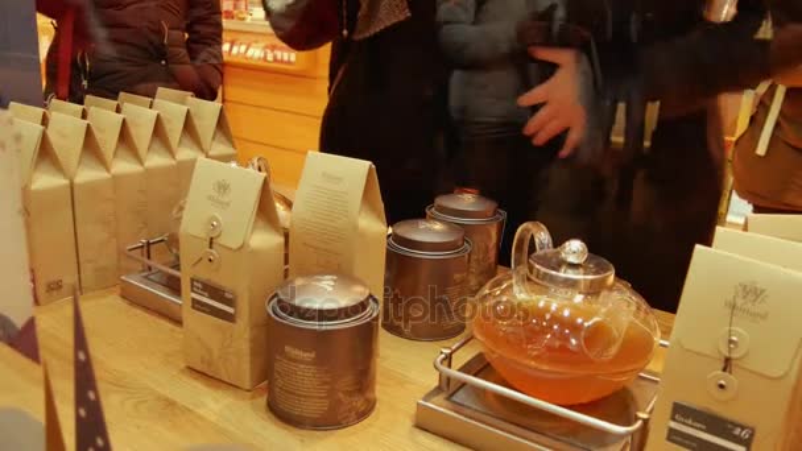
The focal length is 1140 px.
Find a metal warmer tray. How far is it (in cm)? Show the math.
Position in the image: (153, 281)
Edges: (136, 244), (174, 321)
Span in pixels = sqrt((174 - 136)^2 + (321 - 244)^2) = 86 px
Physical span ≈ 8.2 cm
Depth = focal length * physical span / span in pixels = 1140 * 8.2 / 86 = 108.7 cm
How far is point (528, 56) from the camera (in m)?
1.274
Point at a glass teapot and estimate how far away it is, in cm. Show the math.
Position in the image: (563, 322)
Edges: (493, 278), (639, 372)
Span in pixels = sqrt((639 - 493)^2 + (372 - 278)^2) = 174 px
Physical span ≈ 13.7 cm
Depth = focal length * physical span / span in pixels = 1140 * 13.7 / 174 = 89.8 cm
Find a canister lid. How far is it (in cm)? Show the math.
Position in the image: (323, 298)
Edges: (276, 297), (370, 297)
Span in pixels = 370 - 276 = 94 px
Physical span ≈ 7.3 cm
Depth = focal length * physical span / span in pixels = 1140 * 7.3 / 94 = 88.5 cm
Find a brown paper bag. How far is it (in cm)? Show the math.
Position in the image: (228, 272)
Edges: (228, 166), (228, 380)
Span in pixels = 380 - 166 = 214 px
Physical span ≈ 17.6 cm
Depth = focal length * physical span / span in pixels = 1140 * 17.6 / 214 = 93.8 cm
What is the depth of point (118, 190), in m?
1.112
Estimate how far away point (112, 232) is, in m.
1.119
